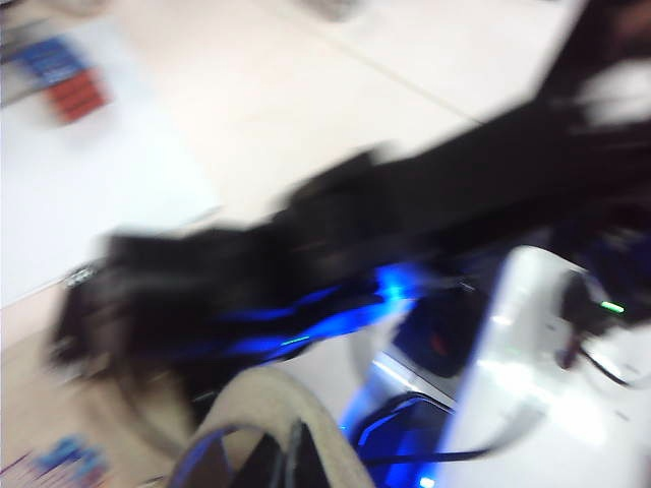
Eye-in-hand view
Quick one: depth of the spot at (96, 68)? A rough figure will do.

Looks like 55 centimeters.

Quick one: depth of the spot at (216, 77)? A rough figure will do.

Looks like 57 centimeters.

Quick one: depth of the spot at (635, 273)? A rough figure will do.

Looks like 36 centimeters.

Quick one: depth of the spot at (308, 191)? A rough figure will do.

Looks like 20 centimeters.

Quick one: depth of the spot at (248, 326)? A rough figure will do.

Looks like 21 centimeters.

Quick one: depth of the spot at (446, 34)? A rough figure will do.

Looks like 63 centimeters.

